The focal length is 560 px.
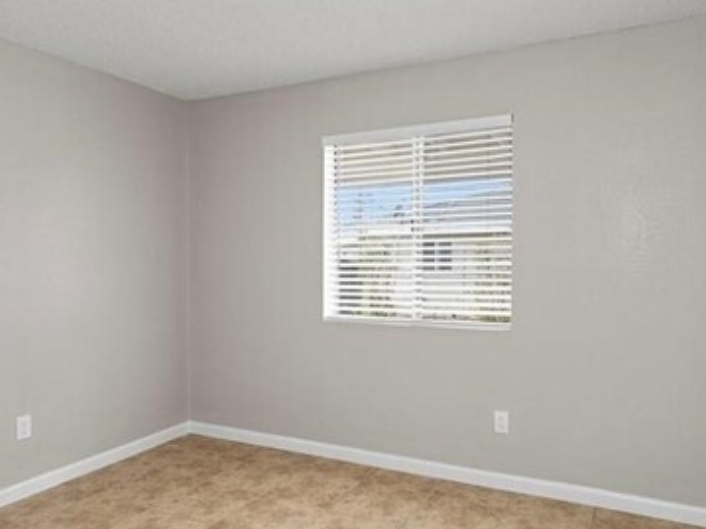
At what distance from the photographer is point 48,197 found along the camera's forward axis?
336 centimetres

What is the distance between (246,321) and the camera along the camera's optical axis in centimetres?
417

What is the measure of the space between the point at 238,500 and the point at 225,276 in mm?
1680

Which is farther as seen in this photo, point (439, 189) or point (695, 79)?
point (439, 189)

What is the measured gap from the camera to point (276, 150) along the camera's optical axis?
4.05 meters

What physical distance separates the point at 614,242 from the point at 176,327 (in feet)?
10.2

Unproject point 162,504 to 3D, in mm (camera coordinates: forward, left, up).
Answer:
(3114, 1062, -1336)

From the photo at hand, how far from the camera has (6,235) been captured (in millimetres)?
3148

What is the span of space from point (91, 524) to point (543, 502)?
2.41 meters

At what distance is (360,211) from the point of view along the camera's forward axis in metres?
3.84

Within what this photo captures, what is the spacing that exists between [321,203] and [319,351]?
1018 millimetres

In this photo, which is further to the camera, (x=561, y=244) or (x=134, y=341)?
(x=134, y=341)

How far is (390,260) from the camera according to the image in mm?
3737

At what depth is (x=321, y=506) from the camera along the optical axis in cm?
309

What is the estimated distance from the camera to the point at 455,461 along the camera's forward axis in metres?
3.44

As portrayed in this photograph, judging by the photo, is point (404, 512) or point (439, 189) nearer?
point (404, 512)

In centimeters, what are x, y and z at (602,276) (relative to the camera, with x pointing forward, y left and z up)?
(306, -135, -7)

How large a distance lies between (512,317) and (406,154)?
4.06 ft

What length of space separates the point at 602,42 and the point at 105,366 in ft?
11.8

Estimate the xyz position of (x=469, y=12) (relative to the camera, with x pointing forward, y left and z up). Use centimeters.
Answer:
(282, -57, 125)

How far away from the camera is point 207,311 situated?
4.33m
